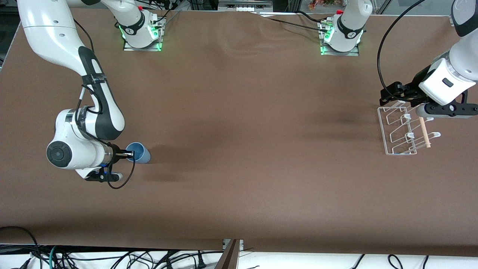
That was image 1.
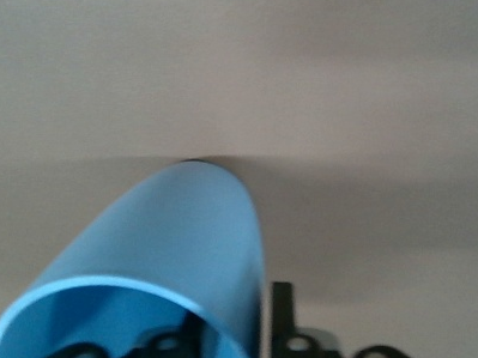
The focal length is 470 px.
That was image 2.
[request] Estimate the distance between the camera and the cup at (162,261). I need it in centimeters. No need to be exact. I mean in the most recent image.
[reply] 13
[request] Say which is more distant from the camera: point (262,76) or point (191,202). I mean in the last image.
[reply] point (262,76)
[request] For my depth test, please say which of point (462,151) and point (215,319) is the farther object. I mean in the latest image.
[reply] point (462,151)
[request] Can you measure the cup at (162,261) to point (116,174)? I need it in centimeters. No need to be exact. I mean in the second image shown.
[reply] 11
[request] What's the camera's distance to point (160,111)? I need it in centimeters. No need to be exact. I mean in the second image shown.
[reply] 21
